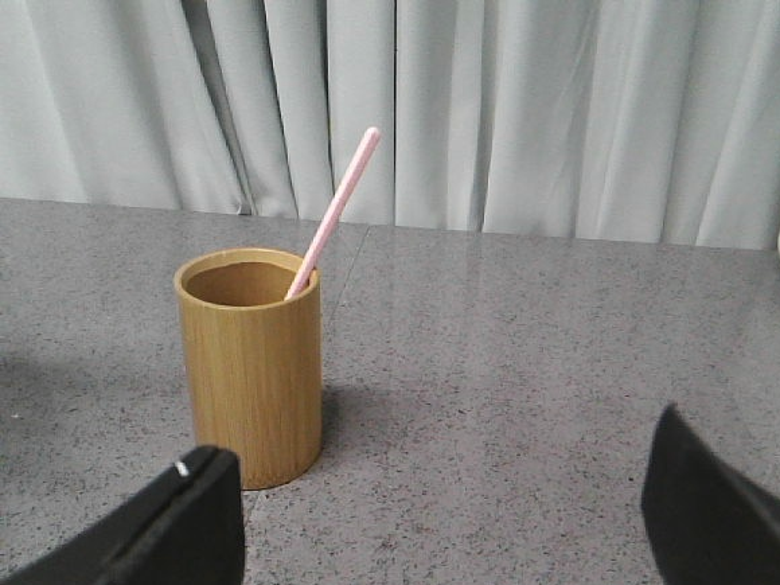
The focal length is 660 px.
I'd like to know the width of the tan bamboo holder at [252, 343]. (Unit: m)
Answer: 0.078 metres
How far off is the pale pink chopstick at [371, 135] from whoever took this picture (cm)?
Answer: 37.7 centimetres
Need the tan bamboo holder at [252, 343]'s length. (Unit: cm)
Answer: 15.0 centimetres
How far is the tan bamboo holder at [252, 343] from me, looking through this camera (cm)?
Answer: 36.7 centimetres
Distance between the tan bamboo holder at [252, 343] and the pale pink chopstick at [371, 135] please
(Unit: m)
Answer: 0.135 metres
